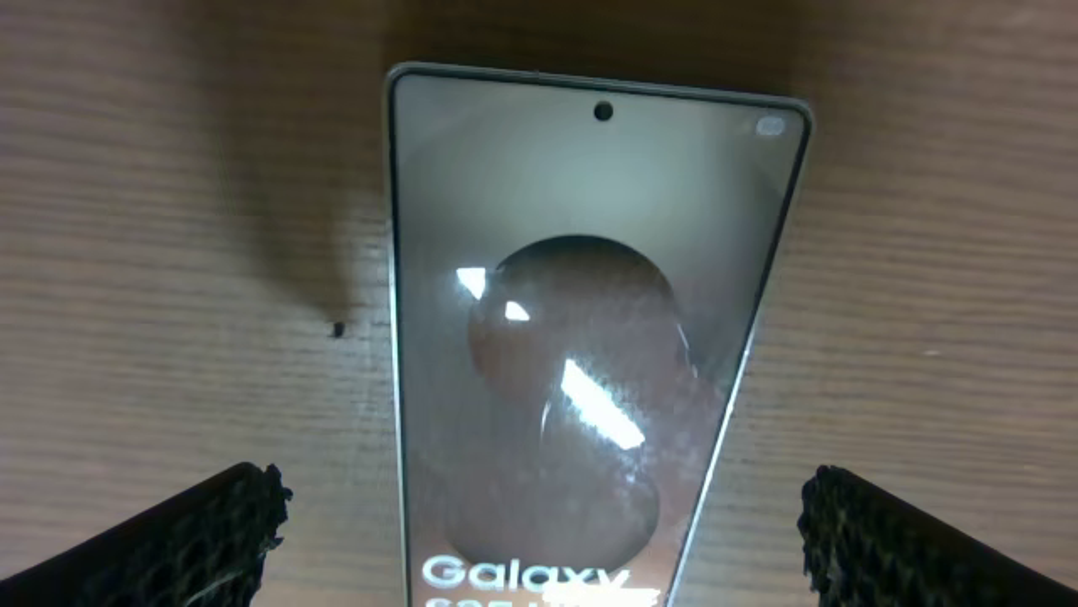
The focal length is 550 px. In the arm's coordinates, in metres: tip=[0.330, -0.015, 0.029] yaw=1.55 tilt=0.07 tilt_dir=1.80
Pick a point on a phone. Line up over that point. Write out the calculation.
Phone: pixel (593, 193)
Going straight down, the gripper lands at: (530, 399)
Offset right in the picture ≈ 0.012 m
Offset up in the picture ≈ 0.046 m
Picture right, in the arm's axes = (cos(yaw), sin(yaw)) = (cos(1.55), sin(1.55)) = (0.021, 1.000)
Picture up, in the arm's axes = (-sin(yaw), cos(yaw)) = (-1.000, 0.021)
Move = offset right × picture right + offset up × picture up = 0.012 × (0.021, 1.000) + 0.046 × (-1.000, 0.021) = (-0.046, 0.013) m
Goal = tip + move = (0.330, -0.015) + (-0.046, 0.013) = (0.284, -0.002) m
Distance to move = √((-0.046)² + 0.013²) = 0.048 m
Lined up to begin with (within 0.02 m)? 0.048 ≥ 0.02, so no
